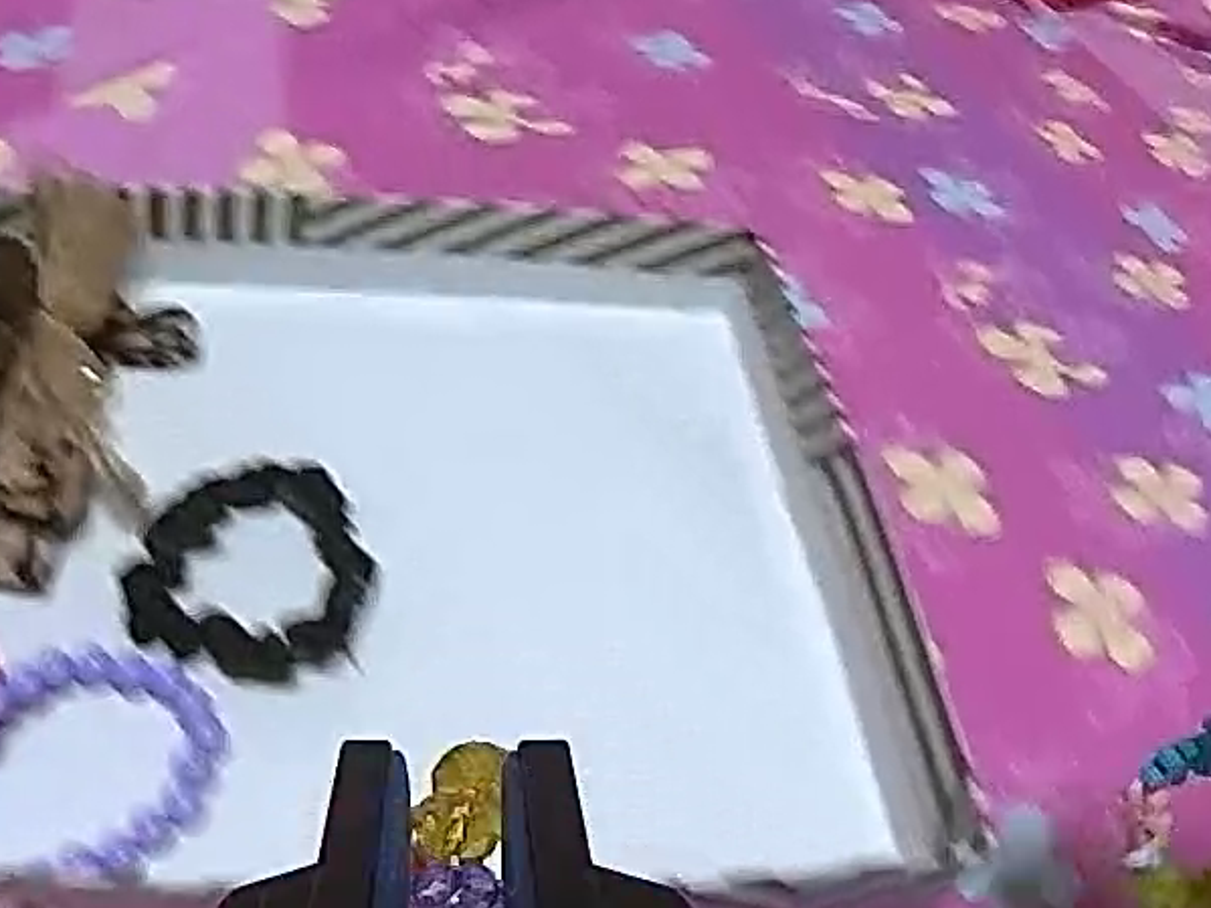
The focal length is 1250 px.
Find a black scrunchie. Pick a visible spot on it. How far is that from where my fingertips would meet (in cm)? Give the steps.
Where the fingertips would meet: at (459, 784), depth ≈ 13.1 cm
Black scrunchie: at (261, 656), depth ≈ 29.0 cm
Forward = object depth − fingertip depth = 29.0 − 13.1 = 15.9 cm
Right of the fingertips ≈ -4.7 cm
Down from the fingertips ≈ 1.2 cm
Total distance = √(forward² + right² + down²) = √(15.9² + (-4.7)² + 1.2²) = 16.6 cm
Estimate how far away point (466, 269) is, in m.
0.395
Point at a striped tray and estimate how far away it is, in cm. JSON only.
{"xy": [587, 445], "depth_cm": 36.2}
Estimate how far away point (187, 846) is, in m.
0.258
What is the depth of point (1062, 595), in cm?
34.4
